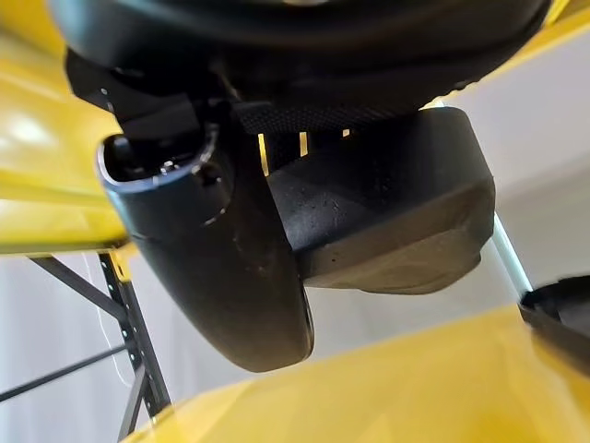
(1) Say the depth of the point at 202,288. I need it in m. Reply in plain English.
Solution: The camera sees the point at 202,288 at a depth of 0.065 meters.
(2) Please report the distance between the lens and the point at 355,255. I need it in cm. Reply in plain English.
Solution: The distance from the camera to the point at 355,255 is 7.8 centimeters.
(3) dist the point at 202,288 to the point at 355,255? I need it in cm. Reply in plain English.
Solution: Going straight from the point at 202,288 to the point at 355,255 covers 4.1 centimeters.
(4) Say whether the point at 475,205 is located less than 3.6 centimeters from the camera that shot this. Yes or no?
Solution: No.
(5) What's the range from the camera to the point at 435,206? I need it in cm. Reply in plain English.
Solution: From where the picture was taken, the point at 435,206 is about 7.1 centimeters away.
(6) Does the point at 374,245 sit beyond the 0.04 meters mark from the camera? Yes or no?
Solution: Yes.
